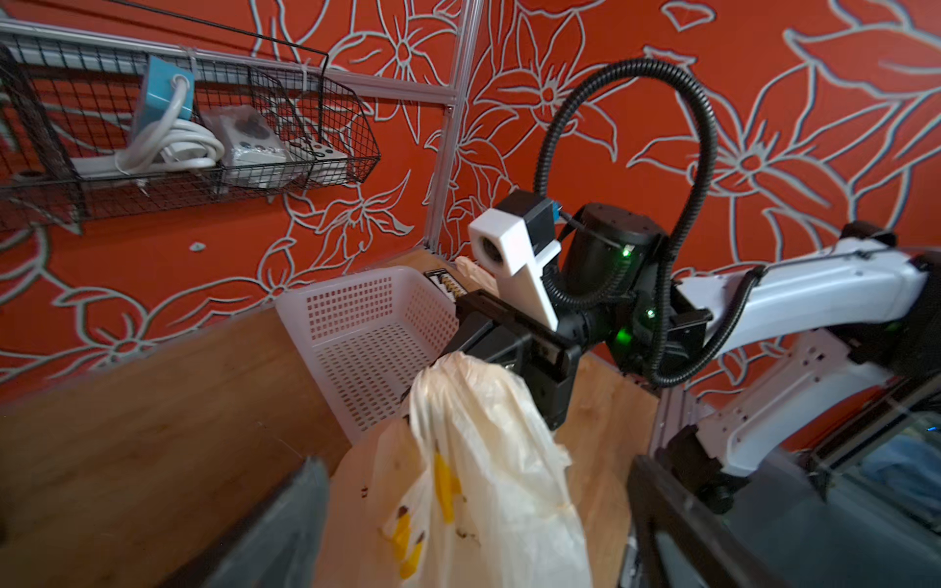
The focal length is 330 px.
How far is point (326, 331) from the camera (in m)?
0.598
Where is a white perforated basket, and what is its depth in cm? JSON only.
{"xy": [370, 325], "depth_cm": 66.0}
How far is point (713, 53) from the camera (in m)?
0.553
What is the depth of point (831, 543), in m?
0.535
